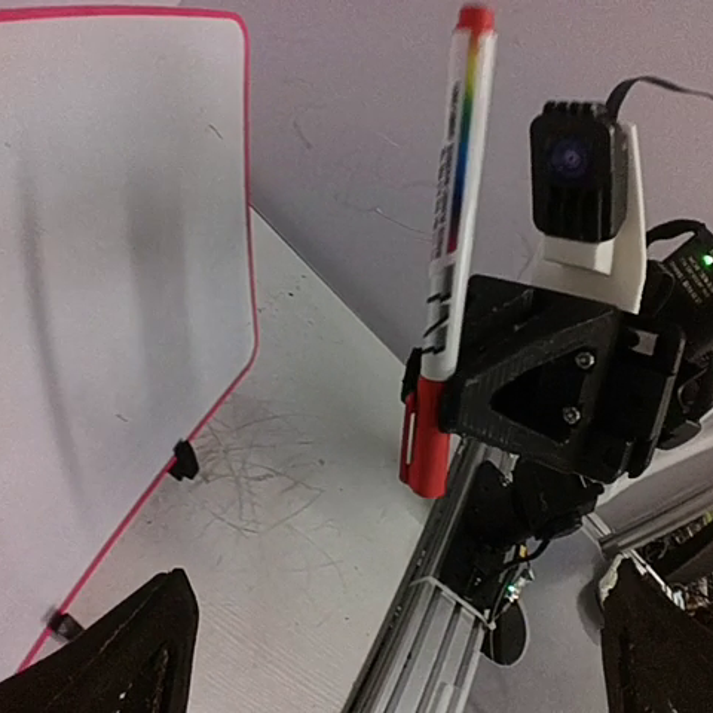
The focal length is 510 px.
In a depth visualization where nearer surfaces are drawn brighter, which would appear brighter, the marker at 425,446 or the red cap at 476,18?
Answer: The red cap.
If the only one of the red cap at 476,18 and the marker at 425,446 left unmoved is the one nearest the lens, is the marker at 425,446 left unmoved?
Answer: No.
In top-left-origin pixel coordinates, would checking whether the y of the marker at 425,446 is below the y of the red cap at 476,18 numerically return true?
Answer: No.
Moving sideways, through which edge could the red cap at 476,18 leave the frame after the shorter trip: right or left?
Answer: Right.
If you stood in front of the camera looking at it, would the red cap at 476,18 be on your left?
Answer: Yes.
